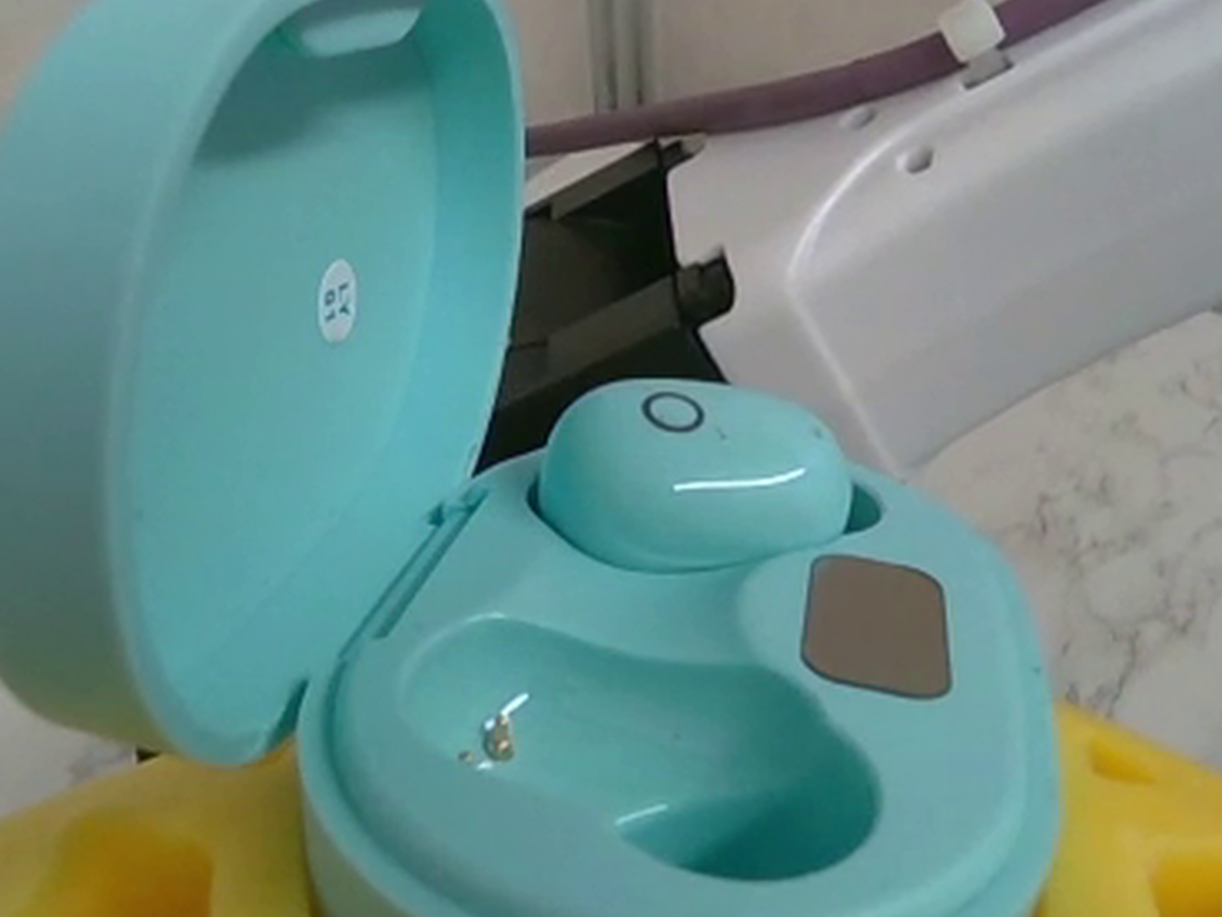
To set a sponge in the opposite half of the image from the part of the cyan charging case at 914,912, should the robot put it in the right or left half? Left
To put the cyan charging case at 914,912 at the image centre by sliding the object itself, should it move left or right? Left
